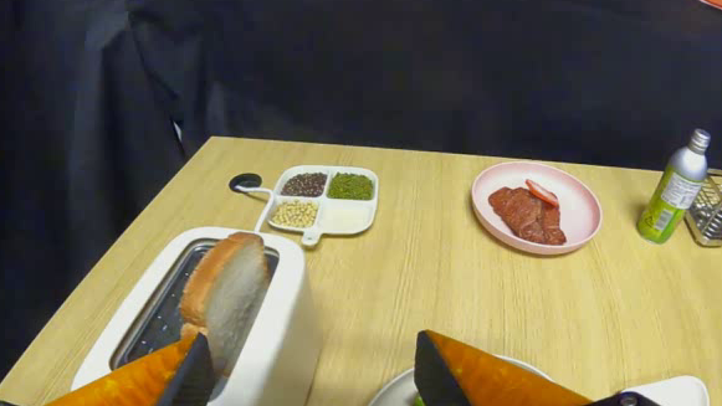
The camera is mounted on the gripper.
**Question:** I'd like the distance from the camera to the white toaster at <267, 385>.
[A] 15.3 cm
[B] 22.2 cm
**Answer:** B

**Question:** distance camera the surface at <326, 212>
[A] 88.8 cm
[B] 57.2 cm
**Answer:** B

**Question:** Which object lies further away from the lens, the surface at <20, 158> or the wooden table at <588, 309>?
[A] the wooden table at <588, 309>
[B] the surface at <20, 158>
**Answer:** B

